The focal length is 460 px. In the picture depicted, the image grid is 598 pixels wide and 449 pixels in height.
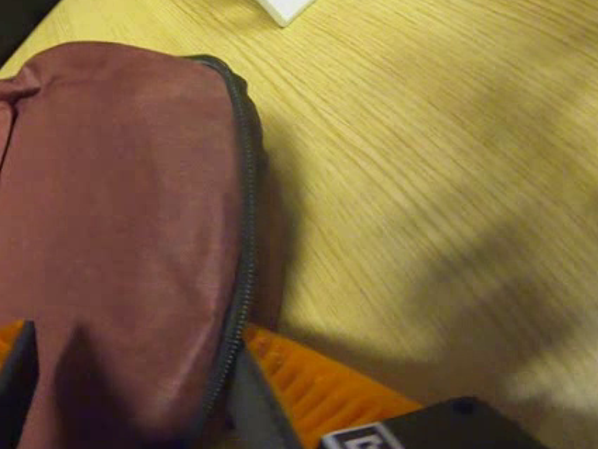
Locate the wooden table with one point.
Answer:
(521, 95)

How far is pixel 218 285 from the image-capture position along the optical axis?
0.456ft

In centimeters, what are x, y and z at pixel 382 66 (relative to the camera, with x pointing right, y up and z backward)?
(5.0, 8.9, -22.6)

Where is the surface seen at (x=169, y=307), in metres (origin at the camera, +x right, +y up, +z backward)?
(-0.040, -0.031, -0.139)

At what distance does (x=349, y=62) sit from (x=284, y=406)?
20.1 centimetres

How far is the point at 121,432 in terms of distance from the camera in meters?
0.123

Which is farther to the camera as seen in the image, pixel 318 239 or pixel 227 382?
pixel 318 239

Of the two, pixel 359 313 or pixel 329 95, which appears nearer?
pixel 359 313

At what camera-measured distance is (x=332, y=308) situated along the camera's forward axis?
19.8 centimetres

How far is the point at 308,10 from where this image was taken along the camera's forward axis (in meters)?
0.259

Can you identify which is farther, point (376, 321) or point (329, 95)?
point (329, 95)

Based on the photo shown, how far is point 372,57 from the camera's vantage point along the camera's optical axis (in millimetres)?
231

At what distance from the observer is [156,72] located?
0.585 feet

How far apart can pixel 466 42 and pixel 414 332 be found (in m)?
0.153

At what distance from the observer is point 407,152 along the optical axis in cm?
20.8

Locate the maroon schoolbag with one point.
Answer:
[72, 263]

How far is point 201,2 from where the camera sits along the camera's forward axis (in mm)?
328

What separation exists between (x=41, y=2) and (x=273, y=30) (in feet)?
1.489

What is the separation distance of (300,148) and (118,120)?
0.097m
